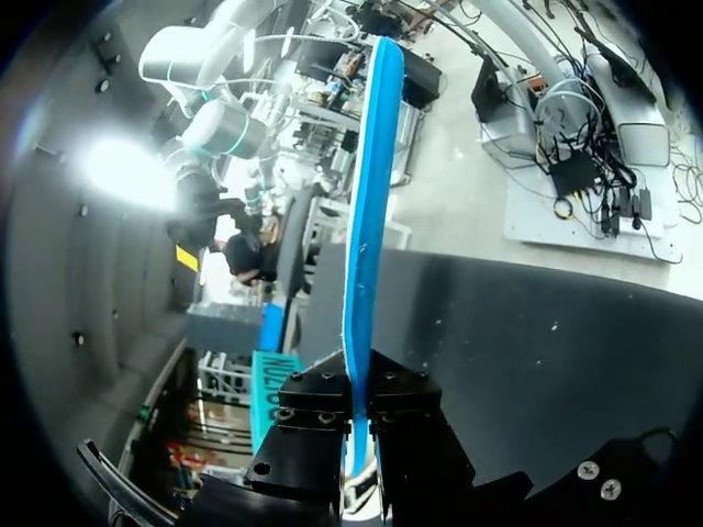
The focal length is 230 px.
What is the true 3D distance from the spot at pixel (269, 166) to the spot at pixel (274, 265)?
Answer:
160.9 centimetres
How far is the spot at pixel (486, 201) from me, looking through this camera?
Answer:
104.2 centimetres
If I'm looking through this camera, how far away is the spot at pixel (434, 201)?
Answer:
145.2 centimetres
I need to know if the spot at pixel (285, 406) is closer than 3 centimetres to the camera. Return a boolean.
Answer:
false
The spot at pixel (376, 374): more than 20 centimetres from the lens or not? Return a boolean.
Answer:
false
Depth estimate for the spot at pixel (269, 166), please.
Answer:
130.7 centimetres
